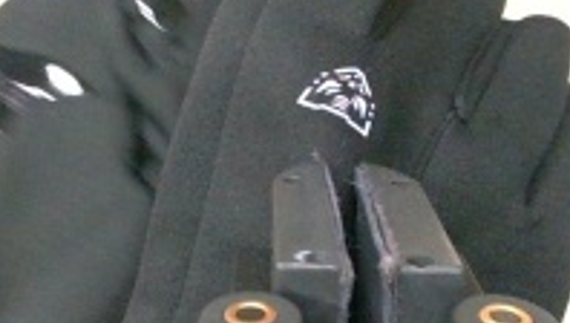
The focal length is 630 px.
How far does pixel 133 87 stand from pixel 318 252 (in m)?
0.11

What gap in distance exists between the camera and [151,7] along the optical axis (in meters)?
0.18

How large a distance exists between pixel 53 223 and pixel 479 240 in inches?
4.19

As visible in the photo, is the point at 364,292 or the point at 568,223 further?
the point at 568,223

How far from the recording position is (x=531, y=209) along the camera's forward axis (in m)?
0.14

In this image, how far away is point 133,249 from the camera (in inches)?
6.11

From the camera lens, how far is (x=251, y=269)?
87mm

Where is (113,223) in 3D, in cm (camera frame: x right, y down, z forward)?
(-4.4, 1.6, 16.0)

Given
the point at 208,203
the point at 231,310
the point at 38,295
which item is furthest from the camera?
the point at 38,295

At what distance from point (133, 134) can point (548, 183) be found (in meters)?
0.11

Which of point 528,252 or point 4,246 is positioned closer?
point 528,252

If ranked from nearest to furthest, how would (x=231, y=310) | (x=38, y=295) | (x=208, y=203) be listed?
1. (x=231, y=310)
2. (x=208, y=203)
3. (x=38, y=295)

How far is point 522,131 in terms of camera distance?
14.6cm

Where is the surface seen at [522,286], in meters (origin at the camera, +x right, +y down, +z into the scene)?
(0.051, 0.027, 0.135)

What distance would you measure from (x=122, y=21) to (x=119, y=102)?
0.03 m

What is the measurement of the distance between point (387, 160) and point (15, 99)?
11.1 centimetres

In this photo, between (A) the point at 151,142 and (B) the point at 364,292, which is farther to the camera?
(A) the point at 151,142

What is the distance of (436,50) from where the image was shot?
15.2cm

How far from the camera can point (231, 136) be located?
134mm

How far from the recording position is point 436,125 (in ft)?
0.47

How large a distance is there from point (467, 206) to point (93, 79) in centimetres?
10.8

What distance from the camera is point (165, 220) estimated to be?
14.2 centimetres

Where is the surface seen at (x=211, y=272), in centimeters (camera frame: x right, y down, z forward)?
(-1.5, 2.3, 12.7)
